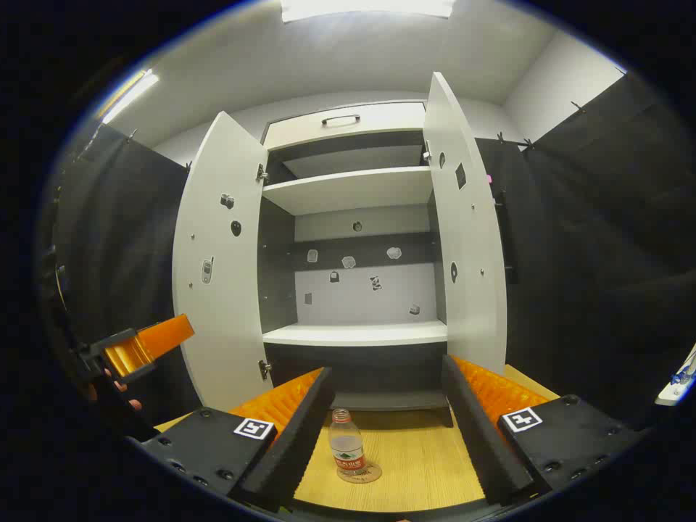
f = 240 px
What depth would a depth sensor at the camera report for the spot at pixel (x=549, y=133)?
=> Its depth is about 71.2 centimeters.
Need the farther of the spot at pixel (x=516, y=216) and the spot at pixel (x=352, y=373) from the camera.
=> Probably the spot at pixel (x=516, y=216).
Judging from the image, how far is the spot at pixel (x=352, y=373) from the spot at pixel (x=491, y=125)?
=> Around 222.4 centimeters, point to point.
Which lies at a shorter distance from the camera: the spot at pixel (x=491, y=125) or the spot at pixel (x=451, y=221)?
=> The spot at pixel (x=451, y=221) sits closer.
